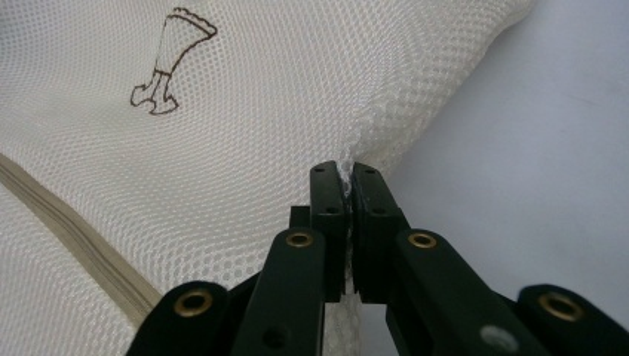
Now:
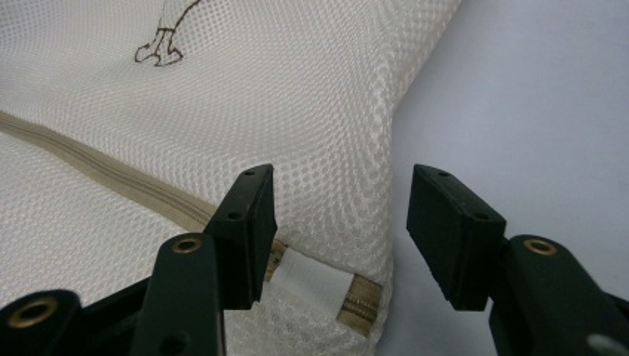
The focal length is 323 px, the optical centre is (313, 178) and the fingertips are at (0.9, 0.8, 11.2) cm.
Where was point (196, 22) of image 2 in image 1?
[193, 68]
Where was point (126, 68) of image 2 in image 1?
[120, 112]
